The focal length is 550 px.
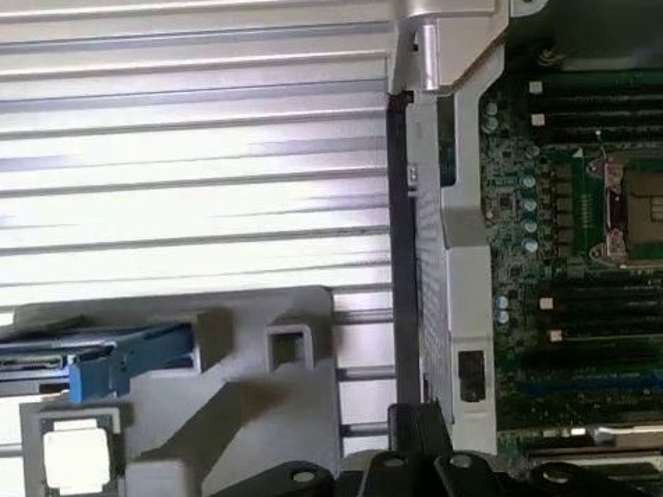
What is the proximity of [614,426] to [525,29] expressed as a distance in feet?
0.70

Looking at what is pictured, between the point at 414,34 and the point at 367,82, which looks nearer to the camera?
the point at 414,34

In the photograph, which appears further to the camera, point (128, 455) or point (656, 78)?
point (128, 455)

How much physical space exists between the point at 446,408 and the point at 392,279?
149mm

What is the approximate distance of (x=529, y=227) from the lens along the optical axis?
1.125 feet

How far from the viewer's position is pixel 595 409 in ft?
0.99

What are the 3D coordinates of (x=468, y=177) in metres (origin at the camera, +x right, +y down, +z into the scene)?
(0.056, -0.029, 0.219)

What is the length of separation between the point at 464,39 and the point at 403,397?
235 mm

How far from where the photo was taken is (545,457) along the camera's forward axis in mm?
348

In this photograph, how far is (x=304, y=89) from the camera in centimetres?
37.7

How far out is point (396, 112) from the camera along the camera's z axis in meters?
0.35

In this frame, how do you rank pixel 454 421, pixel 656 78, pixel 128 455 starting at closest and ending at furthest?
1. pixel 454 421
2. pixel 656 78
3. pixel 128 455

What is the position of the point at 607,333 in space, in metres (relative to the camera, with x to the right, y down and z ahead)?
(0.176, 0.054, 0.335)

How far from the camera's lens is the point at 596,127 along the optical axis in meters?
0.34

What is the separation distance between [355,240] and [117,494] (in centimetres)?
23.5

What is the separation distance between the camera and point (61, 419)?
37.5 centimetres

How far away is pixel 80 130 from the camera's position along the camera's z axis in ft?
1.28
